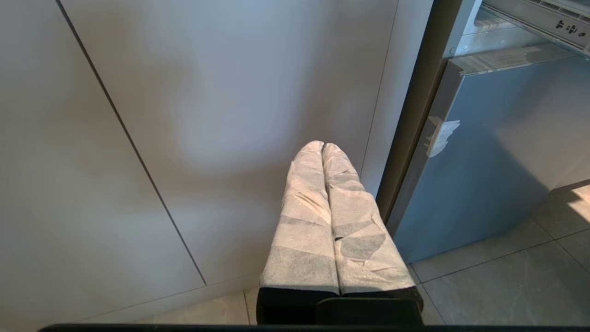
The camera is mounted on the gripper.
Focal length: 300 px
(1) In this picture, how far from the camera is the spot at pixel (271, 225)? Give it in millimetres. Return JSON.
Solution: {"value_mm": 797}
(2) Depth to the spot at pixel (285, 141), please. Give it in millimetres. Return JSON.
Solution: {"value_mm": 602}
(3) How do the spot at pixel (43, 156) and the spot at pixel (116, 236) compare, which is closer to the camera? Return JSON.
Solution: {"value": "spot at pixel (43, 156)"}
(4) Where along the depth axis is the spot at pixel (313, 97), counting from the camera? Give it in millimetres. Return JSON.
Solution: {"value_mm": 546}
